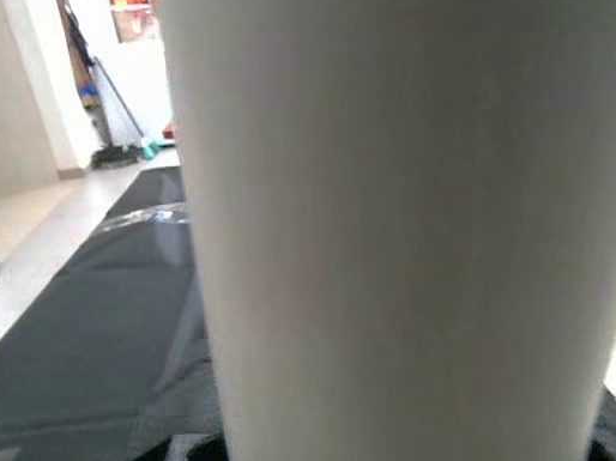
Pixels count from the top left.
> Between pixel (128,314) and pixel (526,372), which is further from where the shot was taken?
pixel (128,314)
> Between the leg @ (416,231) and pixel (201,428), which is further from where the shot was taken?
pixel (201,428)
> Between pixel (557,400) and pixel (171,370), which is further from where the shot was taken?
pixel (171,370)
